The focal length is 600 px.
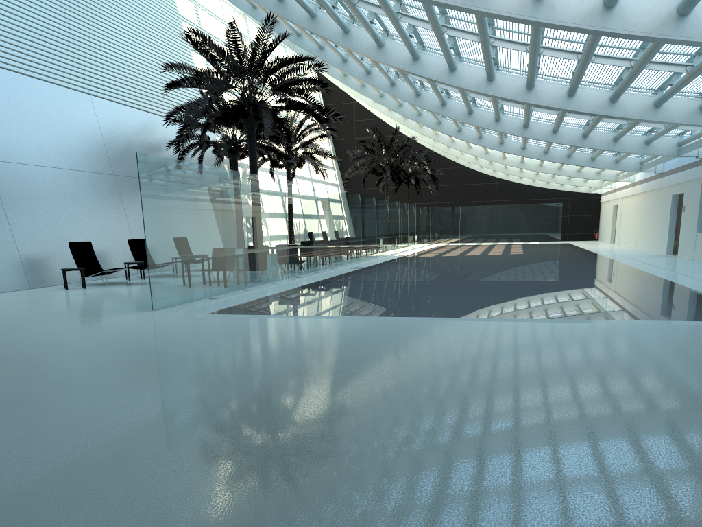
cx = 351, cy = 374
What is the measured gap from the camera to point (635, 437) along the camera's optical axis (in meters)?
3.83

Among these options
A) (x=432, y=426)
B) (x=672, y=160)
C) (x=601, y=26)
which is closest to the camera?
(x=432, y=426)

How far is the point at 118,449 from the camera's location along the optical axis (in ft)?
12.6

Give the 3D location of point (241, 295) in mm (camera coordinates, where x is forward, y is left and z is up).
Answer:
(12924, 2364, 1716)

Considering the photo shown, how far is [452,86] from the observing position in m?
14.7

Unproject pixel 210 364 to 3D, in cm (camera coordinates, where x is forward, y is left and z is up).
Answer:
(625, 147, 11)

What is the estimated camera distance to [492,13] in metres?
8.63

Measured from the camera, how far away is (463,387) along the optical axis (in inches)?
201

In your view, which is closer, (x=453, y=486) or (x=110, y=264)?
(x=453, y=486)

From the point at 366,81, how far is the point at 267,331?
52.6ft

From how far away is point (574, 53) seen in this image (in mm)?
11276

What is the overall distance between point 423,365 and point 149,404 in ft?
8.59

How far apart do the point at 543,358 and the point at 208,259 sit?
8.27m

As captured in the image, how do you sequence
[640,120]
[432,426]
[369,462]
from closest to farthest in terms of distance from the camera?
[369,462]
[432,426]
[640,120]

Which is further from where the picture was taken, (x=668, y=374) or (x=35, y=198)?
(x=35, y=198)

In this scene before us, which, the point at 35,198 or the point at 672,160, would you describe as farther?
the point at 672,160

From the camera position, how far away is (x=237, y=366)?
20.0ft

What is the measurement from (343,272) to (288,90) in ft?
19.0

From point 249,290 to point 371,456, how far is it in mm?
10672

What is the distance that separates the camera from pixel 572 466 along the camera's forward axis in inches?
133

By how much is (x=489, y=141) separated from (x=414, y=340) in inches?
852

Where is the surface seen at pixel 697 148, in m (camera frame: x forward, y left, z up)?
(17.01, -9.86, 6.43)

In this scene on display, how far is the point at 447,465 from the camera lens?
11.3ft
